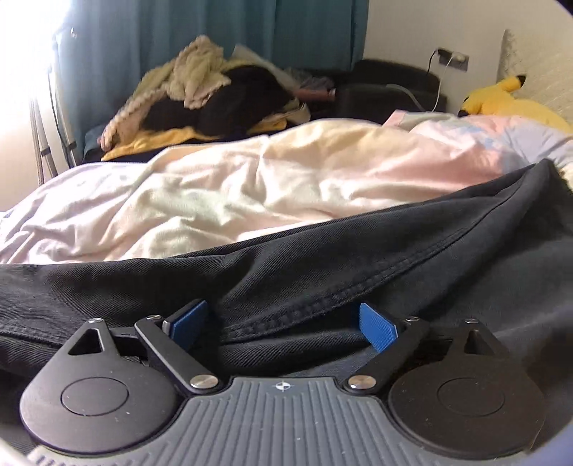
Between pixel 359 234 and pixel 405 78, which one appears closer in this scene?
pixel 359 234

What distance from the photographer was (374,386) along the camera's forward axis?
6.0 cm

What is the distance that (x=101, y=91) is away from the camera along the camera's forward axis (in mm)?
874

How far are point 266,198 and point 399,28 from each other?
163.2 centimetres

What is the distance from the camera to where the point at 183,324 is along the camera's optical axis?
4.19 inches

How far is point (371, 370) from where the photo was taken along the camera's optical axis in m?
0.07

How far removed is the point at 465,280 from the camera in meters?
0.14

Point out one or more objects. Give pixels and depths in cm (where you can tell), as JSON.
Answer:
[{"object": "dark denim garment", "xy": [322, 272], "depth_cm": 14.2}, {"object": "yellow plush toy", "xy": [501, 96]}, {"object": "teal curtain", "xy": [214, 32], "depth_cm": 97.3}, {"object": "wall socket", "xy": [453, 57], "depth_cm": 89.0}, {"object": "rumpled pastel duvet", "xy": [222, 193]}]

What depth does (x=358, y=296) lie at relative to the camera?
134mm

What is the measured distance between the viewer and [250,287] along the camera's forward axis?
13.7 cm

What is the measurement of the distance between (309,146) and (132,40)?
1.19m

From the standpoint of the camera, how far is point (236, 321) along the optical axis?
0.431 feet

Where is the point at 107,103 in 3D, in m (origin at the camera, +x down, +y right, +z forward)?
(-0.630, -0.805, 0.925)

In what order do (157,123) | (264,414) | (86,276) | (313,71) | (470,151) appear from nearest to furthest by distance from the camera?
(264,414) → (86,276) → (470,151) → (157,123) → (313,71)

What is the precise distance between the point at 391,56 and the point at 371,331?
1727 millimetres

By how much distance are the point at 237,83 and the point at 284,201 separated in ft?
2.59

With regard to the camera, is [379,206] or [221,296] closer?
[221,296]

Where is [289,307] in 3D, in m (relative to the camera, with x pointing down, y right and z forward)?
(0.034, 0.003, 0.133)
